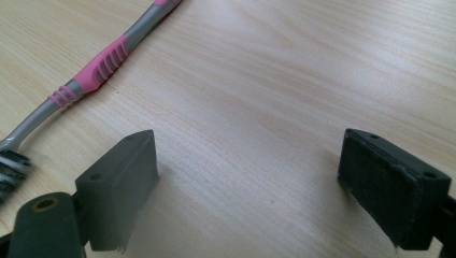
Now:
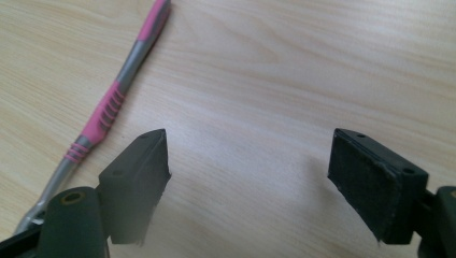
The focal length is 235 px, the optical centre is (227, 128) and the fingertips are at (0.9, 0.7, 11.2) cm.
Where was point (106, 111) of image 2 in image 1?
[105, 61]
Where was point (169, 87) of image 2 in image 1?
[176, 54]
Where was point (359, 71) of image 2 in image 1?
[375, 69]
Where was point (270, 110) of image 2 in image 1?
[279, 90]
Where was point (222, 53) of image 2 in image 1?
[236, 32]
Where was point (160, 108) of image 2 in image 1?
[164, 71]
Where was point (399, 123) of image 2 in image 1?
[413, 122]
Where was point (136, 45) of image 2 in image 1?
[151, 8]
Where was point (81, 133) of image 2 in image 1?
[73, 77]
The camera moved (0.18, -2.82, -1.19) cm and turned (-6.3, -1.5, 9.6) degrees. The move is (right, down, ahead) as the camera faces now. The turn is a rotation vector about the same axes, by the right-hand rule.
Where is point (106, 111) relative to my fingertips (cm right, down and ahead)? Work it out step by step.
Same point in image 1: (105, 61)
Lens distortion: small
Corrected for the turn = (105, 61) rotated by (6.3, 1.5, -9.6) degrees = (97, 55)
Shift in y = 55 - 111 = -56 px
Pixels from centre = 55 - 128 = -73 px
Depth = (focal length * move down - pixels from centre * move ahead) / shift = (235 * (-2.82) - (-73) * (-1.19)) / (-56) = (-662.7 - 86.87) / (-56) = -749.57 / (-56) = 13.4 cm
Right of the camera = (x - centre x) * depth / focal length = (106 - 227) * 13.4 / 235 = -6.9 cm
Down from the camera = (y - centre y) * depth / focal length = (111 - 128) * 13.4 / 235 = -1.0 cm
Offset = (right, down, depth) - fingertips = (-6.9, -1.0, 13.4) - (0.9, 0.7, 11.2) = (-7.8, -1.7, 2.2) cm
Between the fingers? no
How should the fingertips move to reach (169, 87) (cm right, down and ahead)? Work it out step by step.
Same point in image 1: (176, 54)
Lens distortion: small
Corrected for the turn = (176, 54) rotated by (6.3, 1.5, -9.6) degrees = (166, 35)
Shift in y = 35 - 87 = -52 px
Pixels from centre = 35 - 128 = -93 px
Depth = (focal length * move down - pixels from centre * move ahead) / shift = (235 * (-2.82) - (-93) * (-1.19)) / (-52) = (-662.7 - 110.67) / (-52) = -773.37 / (-52) = 14.9 cm
Right of the camera = (x - centre x) * depth / focal length = (169 - 227) * 14.9 / 235 = -3.7 cm
Down from the camera = (y - centre y) * depth / focal length = (87 - 128) * 14.9 / 235 = -2.6 cm
Offset = (right, down, depth) - fingertips = (-3.7, -2.6, 14.9) - (0.9, 0.7, 11.2) = (-4.6, -3.3, 3.7) cm
Between the fingers? no
